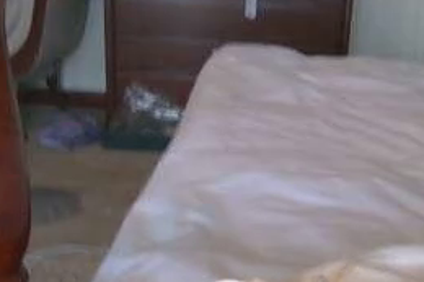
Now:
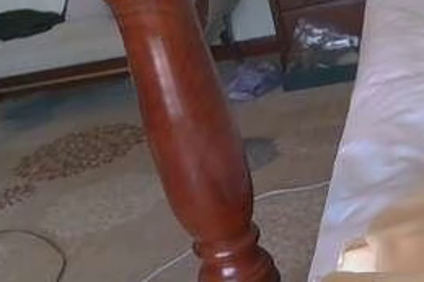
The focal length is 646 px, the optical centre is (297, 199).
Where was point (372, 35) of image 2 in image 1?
[195, 105]
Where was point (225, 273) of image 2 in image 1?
out of view
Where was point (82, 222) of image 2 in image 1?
out of view
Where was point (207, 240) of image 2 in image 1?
out of view
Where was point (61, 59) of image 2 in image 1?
out of view
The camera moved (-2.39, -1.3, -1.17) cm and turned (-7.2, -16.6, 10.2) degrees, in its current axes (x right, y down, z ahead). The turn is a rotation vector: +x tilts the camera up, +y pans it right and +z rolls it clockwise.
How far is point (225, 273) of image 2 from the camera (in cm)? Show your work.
Same point in image 1: out of view, so can't triangulate
Depth ≈ 73.7 cm
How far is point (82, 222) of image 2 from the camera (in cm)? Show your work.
Same point in image 1: out of view, so can't triangulate
Depth ≈ 214.7 cm
